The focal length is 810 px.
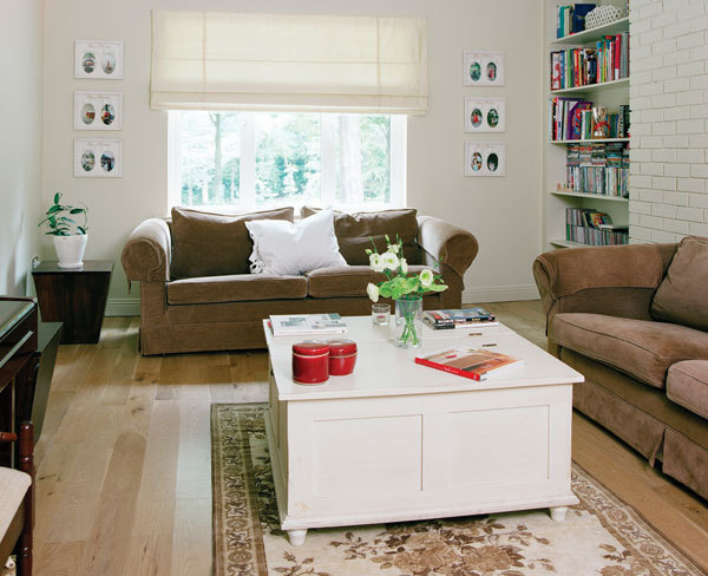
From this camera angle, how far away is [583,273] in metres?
3.81

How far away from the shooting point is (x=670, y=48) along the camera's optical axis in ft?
14.9

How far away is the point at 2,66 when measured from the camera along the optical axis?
4570 millimetres

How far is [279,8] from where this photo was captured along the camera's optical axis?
581 centimetres

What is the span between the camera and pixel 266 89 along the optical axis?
5793mm

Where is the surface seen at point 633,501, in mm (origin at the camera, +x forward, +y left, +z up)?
(2715, -930, -710)

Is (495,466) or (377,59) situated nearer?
(495,466)

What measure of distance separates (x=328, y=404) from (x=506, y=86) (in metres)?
4.41

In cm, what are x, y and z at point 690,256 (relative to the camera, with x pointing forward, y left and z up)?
(366, -151, 14)

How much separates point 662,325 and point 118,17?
13.8 feet

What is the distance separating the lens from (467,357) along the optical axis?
2.73 m

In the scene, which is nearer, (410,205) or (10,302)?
(10,302)

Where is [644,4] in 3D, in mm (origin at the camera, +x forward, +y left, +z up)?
(4762, -1700, 1658)

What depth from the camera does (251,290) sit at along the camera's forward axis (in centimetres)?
470

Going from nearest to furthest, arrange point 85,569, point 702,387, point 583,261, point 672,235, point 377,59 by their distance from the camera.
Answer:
point 85,569
point 702,387
point 583,261
point 672,235
point 377,59

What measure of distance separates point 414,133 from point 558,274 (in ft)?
8.59

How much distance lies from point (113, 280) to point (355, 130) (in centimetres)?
210

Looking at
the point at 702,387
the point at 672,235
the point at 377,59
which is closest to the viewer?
the point at 702,387

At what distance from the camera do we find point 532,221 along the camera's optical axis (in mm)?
6395

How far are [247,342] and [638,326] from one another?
2284 millimetres

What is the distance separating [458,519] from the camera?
8.48ft

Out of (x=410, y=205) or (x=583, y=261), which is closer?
(x=583, y=261)

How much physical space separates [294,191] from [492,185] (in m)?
1.53
